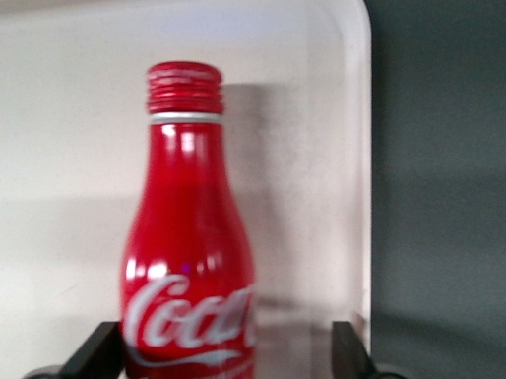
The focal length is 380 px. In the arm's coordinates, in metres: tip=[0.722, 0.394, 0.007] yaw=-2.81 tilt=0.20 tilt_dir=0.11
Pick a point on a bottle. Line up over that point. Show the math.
Bottle: at (186, 289)
Going straight down, the gripper lands at: (221, 330)
Error right in the picture ≈ -0.005 m
Error up in the picture ≈ 0.024 m
Picture right, in the arm's axes = (cos(yaw), sin(yaw)) = (cos(-2.81), sin(-2.81)) = (-0.946, -0.326)
Picture up, in the arm's axes = (-sin(yaw), cos(yaw)) = (0.326, -0.946)
Move = error right · picture right + error up · picture up = -0.005 · (-0.946, -0.326) + 0.024 · (0.326, -0.946) = (0.013, -0.021) m
New position = tip + move = (0.722, 0.394) + (0.013, -0.021) = (0.735, 0.373) m
Distance to move = √(0.013² + (-0.021)²) = 0.025 m
Already lined up (within 0.02 m)? 0.025 ≥ 0.02, so no
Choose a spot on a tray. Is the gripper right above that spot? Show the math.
Tray: at (25, 111)
Going straight down, the gripper lands at: (221, 330)
Error right in the picture ≈ -0.116 m
Error up in the picture ≈ 0.098 m
Picture right, in the arm's axes = (cos(yaw), sin(yaw)) = (cos(-2.81), sin(-2.81)) = (-0.946, -0.326)
Picture up, in the arm's axes = (-sin(yaw), cos(yaw)) = (0.326, -0.946)
Move = error right · picture right + error up · picture up = -0.116 · (-0.946, -0.326) + 0.098 · (0.326, -0.946) = (0.142, -0.055) m
New position = tip + move = (0.722, 0.394) + (0.142, -0.055) = (0.864, 0.339) m
Distance to move = √(0.142² + (-0.055)²) = 0.152 m
Lined up (within 0.02 m)? 0.152 ≥ 0.02, so no
